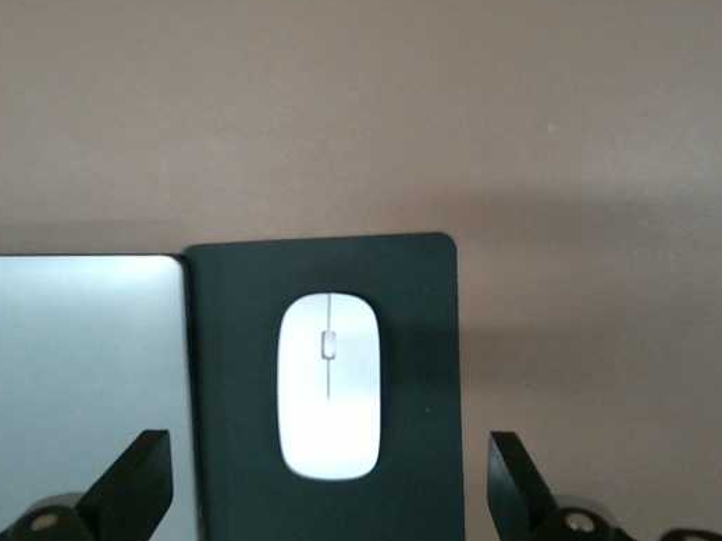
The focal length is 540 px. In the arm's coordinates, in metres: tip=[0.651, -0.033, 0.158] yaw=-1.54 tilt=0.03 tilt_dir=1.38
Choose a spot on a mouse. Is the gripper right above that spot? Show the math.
Mouse: pixel (327, 383)
Spot straight below the gripper: (352, 346)
Error right in the picture: about -0.015 m
Error up in the picture: about -0.021 m
Picture right, in the arm's axes = (cos(yaw), sin(yaw)) = (cos(-1.54), sin(-1.54)) = (0.031, -1.000)
Picture up, in the arm's axes = (-sin(yaw), cos(yaw)) = (1.000, 0.031)
Move = error right * picture right + error up * picture up = -0.015 * (0.031, -1.000) + (-0.021) * (1.000, 0.031) = (-0.021, 0.014) m
New position = tip + move = (0.651, -0.033) + (-0.021, 0.014) = (0.630, -0.019) m
Length of the move = sqrt((-0.021)^2 + 0.014^2) = 0.025 m
Lined up (within 0.02 m)? 0.025 >= 0.02, so no
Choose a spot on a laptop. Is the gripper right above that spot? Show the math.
Laptop: pixel (46, 374)
Spot straight below the gripper: (352, 346)
Error right in the picture: about -0.184 m
Error up in the picture: about -0.016 m
Picture right, in the arm's axes = (cos(yaw), sin(yaw)) = (cos(-1.54), sin(-1.54)) = (0.031, -1.000)
Picture up, in the arm's axes = (-sin(yaw), cos(yaw)) = (1.000, 0.031)
Move = error right * picture right + error up * picture up = -0.184 * (0.031, -1.000) + (-0.016) * (1.000, 0.031) = (-0.022, 0.184) m
New position = tip + move = (0.651, -0.033) + (-0.022, 0.184) = (0.629, 0.151) m
Length of the move = sqrt((-0.022)^2 + 0.184^2) = 0.185 m
Lined up (within 0.02 m)? 0.185 >= 0.02, so no
